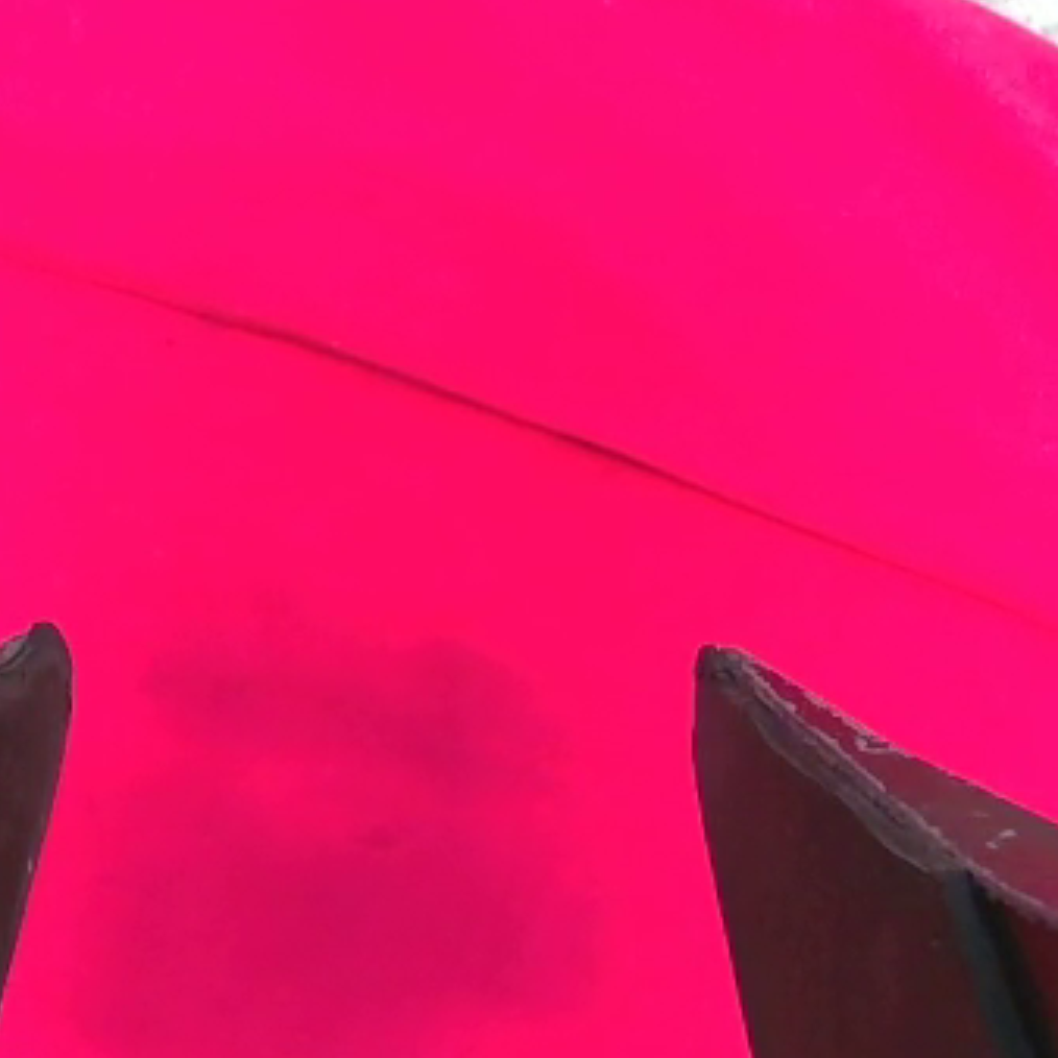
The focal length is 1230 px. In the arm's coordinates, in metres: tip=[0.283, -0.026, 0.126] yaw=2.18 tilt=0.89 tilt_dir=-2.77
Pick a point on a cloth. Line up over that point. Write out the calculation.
Cloth: pixel (355, 242)
Going straight down, the gripper lands at: (253, 592)
Error right in the image ≈ 0.020 m
Error up in the image ≈ 0.073 m
Image right, in the arm's axes = (cos(yaw), sin(yaw)) = (cos(2.18), sin(2.18)) = (-0.572, 0.820)
Image up, in the arm's axes = (-sin(yaw), cos(yaw)) = (-0.820, -0.572)
Move = error right × image right + error up × image up = 0.020 × (-0.572, 0.820) + 0.073 × (-0.820, -0.572) = (-0.071, -0.025) m
Target = tip + move = (0.283, -0.026) + (-0.071, -0.025) = (0.212, -0.051) m
Length of the move = √((-0.071)² + (-0.025)²) = 0.075 m
Lined up before moving (within 0.02 m)? 0.075 ≥ 0.02, so no
